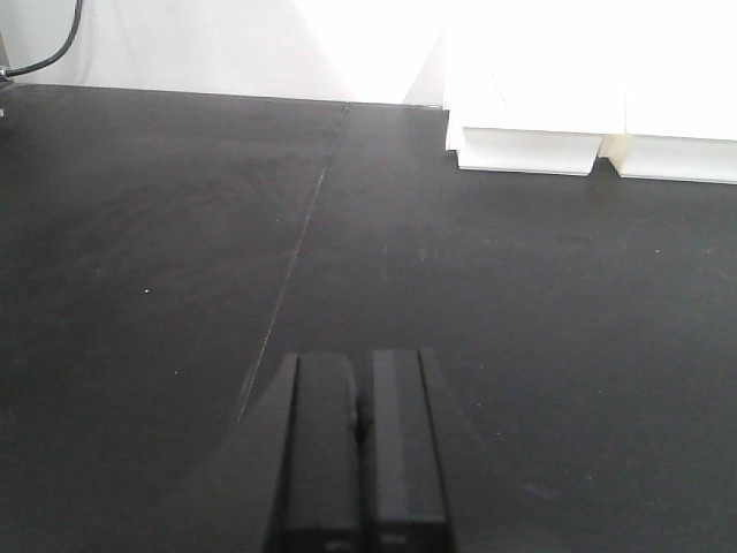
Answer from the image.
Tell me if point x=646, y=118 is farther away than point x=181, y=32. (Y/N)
N.
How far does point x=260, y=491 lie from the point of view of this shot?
Point x=260, y=491 sits about 0.072 m away.
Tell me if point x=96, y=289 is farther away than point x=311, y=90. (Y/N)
N.
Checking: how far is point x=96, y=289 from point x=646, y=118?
My estimate is 0.492 m.
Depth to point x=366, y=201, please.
Looks like 0.517 m.
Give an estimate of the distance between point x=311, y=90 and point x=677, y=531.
I get 0.653 m.
